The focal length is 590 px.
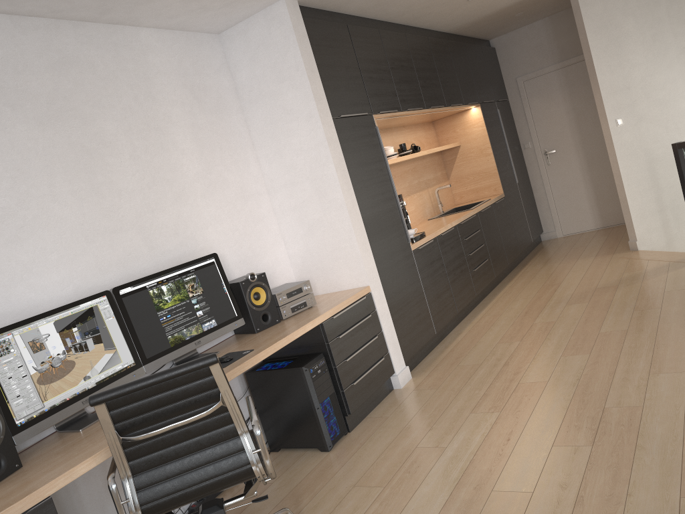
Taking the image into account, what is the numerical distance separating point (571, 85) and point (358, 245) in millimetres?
4704

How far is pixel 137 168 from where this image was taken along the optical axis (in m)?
3.35

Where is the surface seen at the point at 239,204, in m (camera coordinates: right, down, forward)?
(-0.69, -0.35, 3.99)

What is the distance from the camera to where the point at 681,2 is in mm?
5851

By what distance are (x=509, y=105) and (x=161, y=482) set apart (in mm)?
6733

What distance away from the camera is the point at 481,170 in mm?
6854

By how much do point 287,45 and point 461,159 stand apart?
3.53m

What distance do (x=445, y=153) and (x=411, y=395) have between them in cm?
385

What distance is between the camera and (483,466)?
2.77 m

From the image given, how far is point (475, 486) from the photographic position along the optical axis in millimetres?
2631

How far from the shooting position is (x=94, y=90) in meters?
3.21

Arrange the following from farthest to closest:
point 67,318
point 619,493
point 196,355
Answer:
point 196,355 > point 67,318 > point 619,493

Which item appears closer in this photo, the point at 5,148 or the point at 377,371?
the point at 5,148

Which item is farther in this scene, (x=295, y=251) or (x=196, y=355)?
(x=295, y=251)

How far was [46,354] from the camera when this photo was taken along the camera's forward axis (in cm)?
258

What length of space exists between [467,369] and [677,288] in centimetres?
176

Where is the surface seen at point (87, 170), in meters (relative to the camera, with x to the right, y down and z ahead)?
(-1.33, -0.45, 3.08)

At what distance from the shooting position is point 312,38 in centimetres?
400

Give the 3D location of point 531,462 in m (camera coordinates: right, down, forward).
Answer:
(0.85, 0.93, 2.68)

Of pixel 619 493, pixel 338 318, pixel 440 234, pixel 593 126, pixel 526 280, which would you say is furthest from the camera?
pixel 593 126

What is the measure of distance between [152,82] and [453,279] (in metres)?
2.93

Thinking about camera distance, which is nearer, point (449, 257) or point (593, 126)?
point (449, 257)

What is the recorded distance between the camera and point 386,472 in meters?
2.99
